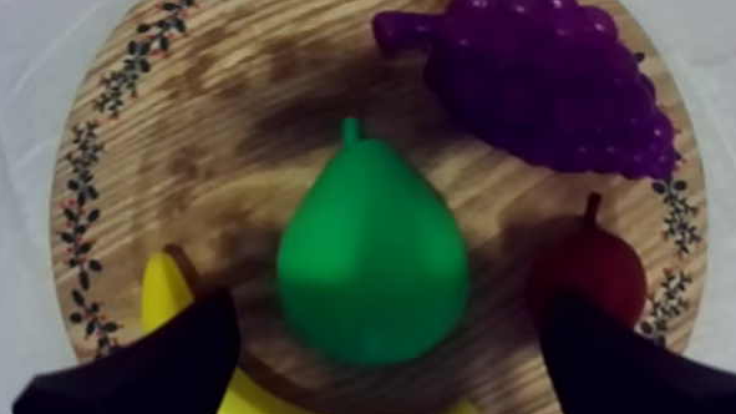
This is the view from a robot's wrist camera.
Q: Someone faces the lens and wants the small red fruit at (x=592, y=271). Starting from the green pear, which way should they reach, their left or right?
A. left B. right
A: A. left
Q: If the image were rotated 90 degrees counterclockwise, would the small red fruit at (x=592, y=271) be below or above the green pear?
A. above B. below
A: A. above
